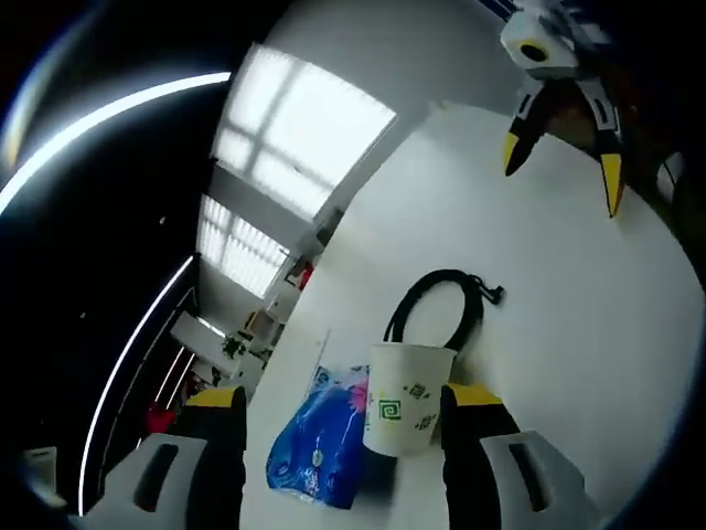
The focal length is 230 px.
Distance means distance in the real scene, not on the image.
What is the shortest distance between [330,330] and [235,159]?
9.413 feet

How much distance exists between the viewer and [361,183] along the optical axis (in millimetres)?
2297

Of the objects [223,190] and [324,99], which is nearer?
[324,99]

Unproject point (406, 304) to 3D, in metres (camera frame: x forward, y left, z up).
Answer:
(0.318, -0.080, -0.032)

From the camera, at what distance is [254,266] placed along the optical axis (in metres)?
3.984

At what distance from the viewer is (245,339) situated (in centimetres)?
326.7

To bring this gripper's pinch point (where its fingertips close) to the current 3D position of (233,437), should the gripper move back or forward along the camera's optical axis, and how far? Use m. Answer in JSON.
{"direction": "back", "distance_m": 0.058}

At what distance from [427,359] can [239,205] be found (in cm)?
344.6

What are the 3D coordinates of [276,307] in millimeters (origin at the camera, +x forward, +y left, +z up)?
(3329, 1069, -393)

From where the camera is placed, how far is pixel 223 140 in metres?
2.239

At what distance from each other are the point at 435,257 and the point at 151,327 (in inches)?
207.68

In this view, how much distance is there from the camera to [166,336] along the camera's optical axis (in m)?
4.286

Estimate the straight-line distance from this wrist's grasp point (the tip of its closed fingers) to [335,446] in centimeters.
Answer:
10.9

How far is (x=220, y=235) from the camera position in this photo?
142.80 inches

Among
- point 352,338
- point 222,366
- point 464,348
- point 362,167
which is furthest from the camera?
point 222,366

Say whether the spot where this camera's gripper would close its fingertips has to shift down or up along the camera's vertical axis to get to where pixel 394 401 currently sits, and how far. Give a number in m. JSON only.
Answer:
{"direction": "down", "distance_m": 0.033}

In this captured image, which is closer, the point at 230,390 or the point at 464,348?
the point at 230,390

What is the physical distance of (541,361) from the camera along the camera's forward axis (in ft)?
0.390

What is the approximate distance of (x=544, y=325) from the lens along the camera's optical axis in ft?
0.430

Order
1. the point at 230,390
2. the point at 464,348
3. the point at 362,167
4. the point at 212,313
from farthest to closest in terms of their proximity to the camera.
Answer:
the point at 212,313
the point at 362,167
the point at 464,348
the point at 230,390

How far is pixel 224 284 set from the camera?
4728 millimetres

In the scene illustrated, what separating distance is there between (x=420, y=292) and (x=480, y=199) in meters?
0.173

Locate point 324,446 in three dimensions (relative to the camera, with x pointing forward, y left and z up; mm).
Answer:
(177, 22, -154)

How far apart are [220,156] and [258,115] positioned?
884 millimetres

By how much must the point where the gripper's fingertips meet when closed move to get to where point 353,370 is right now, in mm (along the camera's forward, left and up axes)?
(198, -9, -79)

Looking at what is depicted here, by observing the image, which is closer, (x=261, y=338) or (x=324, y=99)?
(x=324, y=99)

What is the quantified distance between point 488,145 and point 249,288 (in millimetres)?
4878
